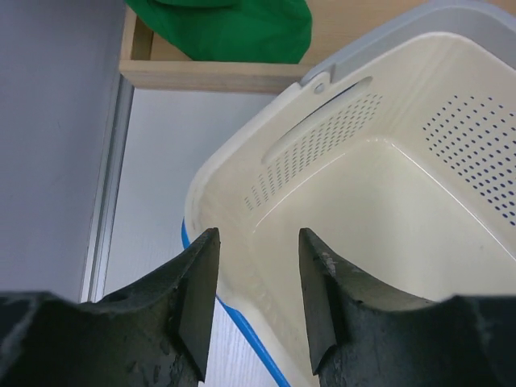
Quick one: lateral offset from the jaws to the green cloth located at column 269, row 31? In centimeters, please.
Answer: right: 1.4
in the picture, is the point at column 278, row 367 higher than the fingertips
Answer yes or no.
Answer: No
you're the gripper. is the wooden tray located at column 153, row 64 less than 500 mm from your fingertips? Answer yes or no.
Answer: Yes
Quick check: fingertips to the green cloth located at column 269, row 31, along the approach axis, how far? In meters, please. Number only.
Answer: 0.347
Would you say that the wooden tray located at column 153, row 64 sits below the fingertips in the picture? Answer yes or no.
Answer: No
